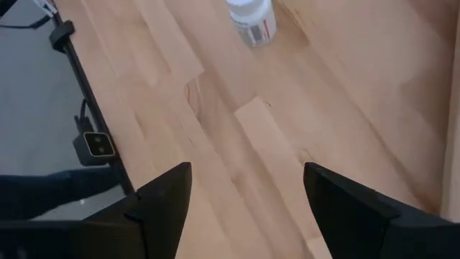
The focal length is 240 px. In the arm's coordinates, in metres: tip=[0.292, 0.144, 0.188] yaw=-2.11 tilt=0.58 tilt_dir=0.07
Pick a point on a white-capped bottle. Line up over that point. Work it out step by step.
White-capped bottle: at (251, 11)
Going straight down, the gripper lands at: (292, 160)
Error right in the picture ≈ -0.030 m
Error up in the picture ≈ 0.161 m
Picture right, in the arm's axes = (cos(yaw), sin(yaw)) = (cos(-2.11), sin(-2.11)) = (-0.513, -0.858)
Picture up, in the arm's axes = (-sin(yaw), cos(yaw)) = (0.858, -0.513)
Move = error right × picture right + error up × picture up = -0.030 × (-0.513, -0.858) + 0.161 × (0.858, -0.513) = (0.154, -0.057) m
Target = tip + move = (0.292, 0.144) + (0.154, -0.057) = (0.446, 0.087) m
Length of the move = √(0.154² + (-0.057)²) = 0.164 m
Lined up before moving (within 0.02 m)? 0.164 ≥ 0.02, so no
